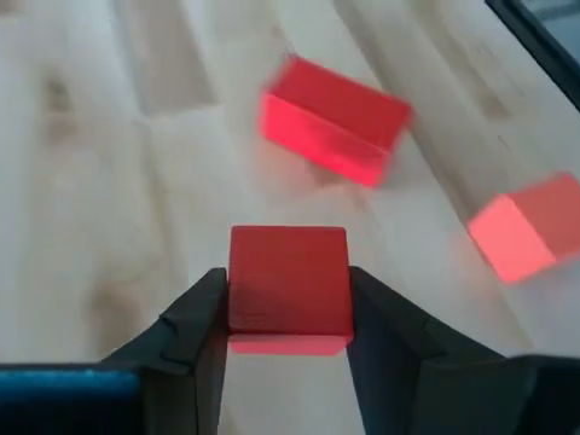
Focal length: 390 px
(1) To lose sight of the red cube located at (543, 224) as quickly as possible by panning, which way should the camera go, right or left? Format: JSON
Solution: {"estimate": "left"}
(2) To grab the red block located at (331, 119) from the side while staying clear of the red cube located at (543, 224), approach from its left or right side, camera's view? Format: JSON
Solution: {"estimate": "left"}
